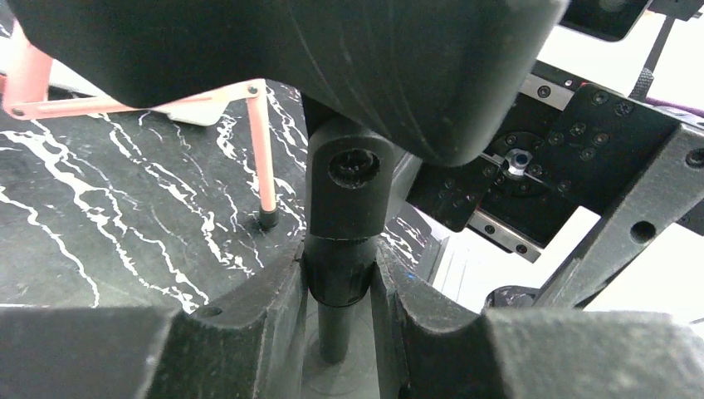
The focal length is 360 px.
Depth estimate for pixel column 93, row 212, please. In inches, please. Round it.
10
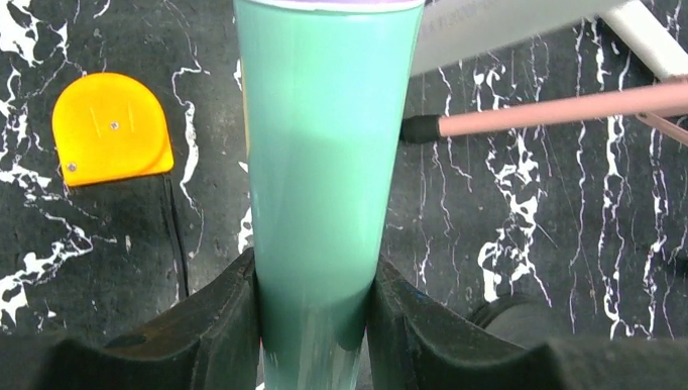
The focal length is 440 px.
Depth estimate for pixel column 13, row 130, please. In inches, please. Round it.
9
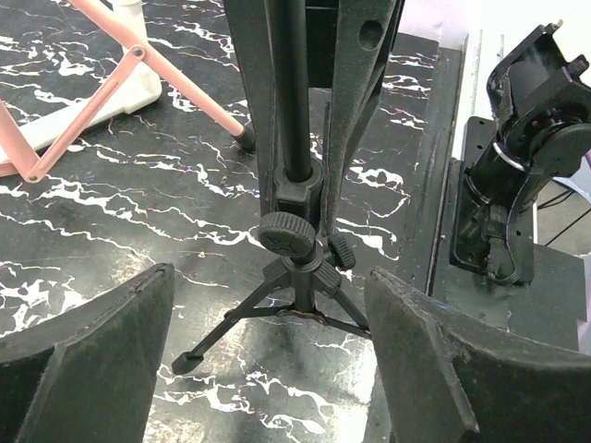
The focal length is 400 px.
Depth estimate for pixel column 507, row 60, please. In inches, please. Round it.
13
